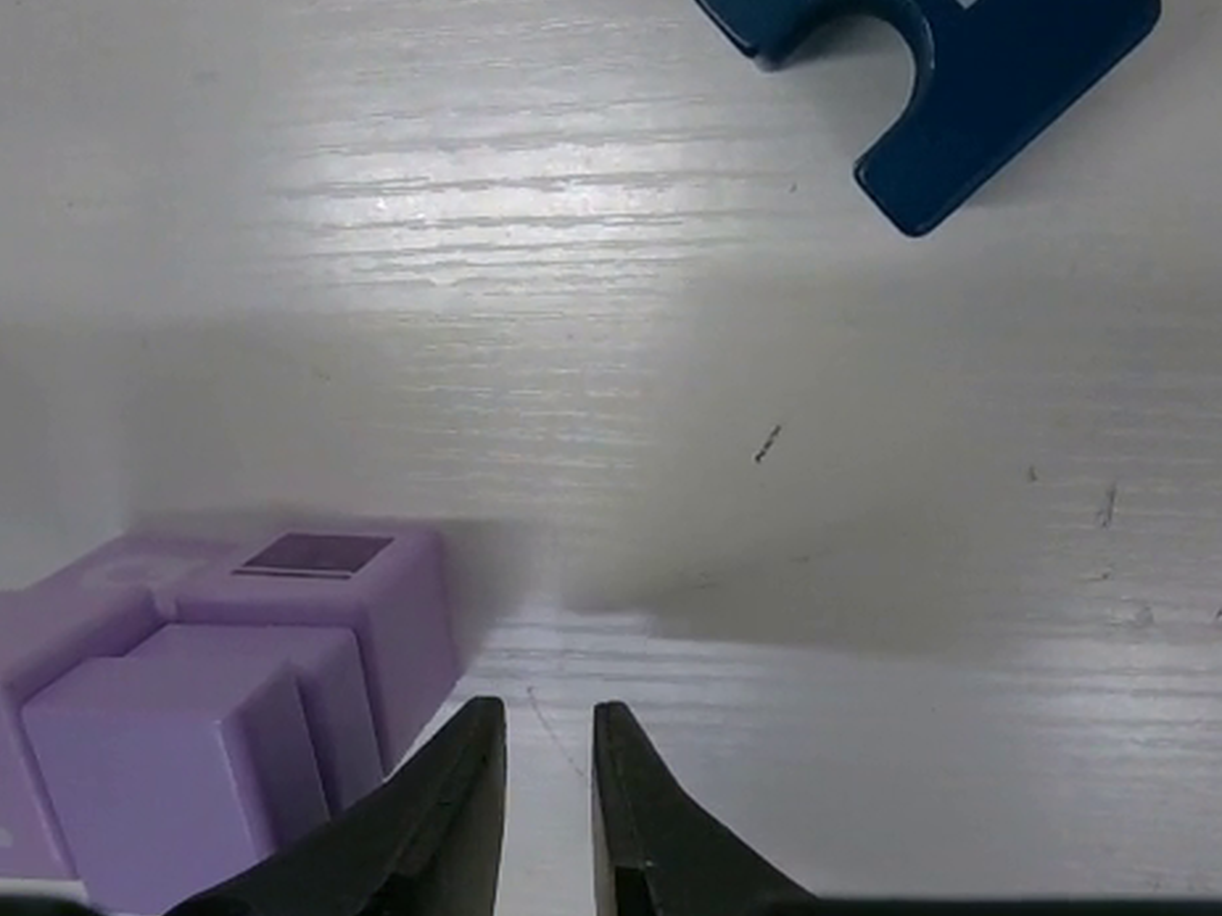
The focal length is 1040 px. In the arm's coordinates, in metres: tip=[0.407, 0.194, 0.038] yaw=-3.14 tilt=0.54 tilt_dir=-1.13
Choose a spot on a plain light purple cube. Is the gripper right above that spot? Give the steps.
Plain light purple cube: pixel (370, 582)
Spot straight below the gripper: (584, 657)
Gap right in the picture ≈ -0.025 m
Gap up in the picture ≈ 0.019 m
Picture right, in the arm's axes = (cos(yaw), sin(yaw)) = (cos(-3.14), sin(-3.14)) = (-1.000, -0.002)
Picture up, in the arm's axes = (-sin(yaw), cos(yaw)) = (0.002, -1.000)
Move = gap right × picture right + gap up × picture up = -0.025 × (-1.000, -0.002) + 0.019 × (0.002, -1.000) = (0.025, -0.019) m
New position = tip + move = (0.407, 0.194) + (0.025, -0.019) = (0.432, 0.175) m
Length of the move = √(0.025² + (-0.019)²) = 0.031 m
Lined up (within 0.02 m)? 0.031 ≥ 0.02, so no
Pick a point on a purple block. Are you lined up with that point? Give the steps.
Purple block: pixel (178, 756)
Spot straight below the gripper: (584, 657)
Gap right in the picture ≈ -0.031 m
Gap up in the picture ≈ 0.011 m, ignoring height (the point only appears below the landing spot because of the viewpoint)
Picture right, in the arm's axes = (cos(yaw), sin(yaw)) = (cos(-3.14), sin(-3.14)) = (-1.000, -0.002)
Picture up, in the arm's axes = (-sin(yaw), cos(yaw)) = (0.002, -1.000)
Move = gap right × picture right + gap up × picture up = -0.031 × (-1.000, -0.002) + 0.011 × (0.002, -1.000) = (0.031, -0.011) m
New position = tip + move = (0.407, 0.194) + (0.031, -0.011) = (0.438, 0.183) m
Length of the move = √(0.031² + (-0.011)²) = 0.033 m
Lined up (within 0.02 m)? 0.033 ≥ 0.02, so no
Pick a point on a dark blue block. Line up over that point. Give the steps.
Dark blue block: pixel (1012, 40)
Spot straight below the gripper: (584, 657)
Gap right in the picture ≈ 0.051 m
Gap up in the picture ≈ 0.085 m
Picture right, in the arm's axes = (cos(yaw), sin(yaw)) = (cos(-3.14), sin(-3.14)) = (-1.000, -0.002)
Picture up, in the arm's axes = (-sin(yaw), cos(yaw)) = (0.002, -1.000)
Move = gap right × picture right + gap up × picture up = 0.051 × (-1.000, -0.002) + 0.085 × (0.002, -1.000) = (-0.051, -0.085) m
New position = tip + move = (0.407, 0.194) + (-0.051, -0.085) = (0.356, 0.109) m
Length of the move = √((-0.051)² + (-0.085)²) = 0.099 m
Lined up already (within 0.02 m)? 0.099 ≥ 0.02, so no
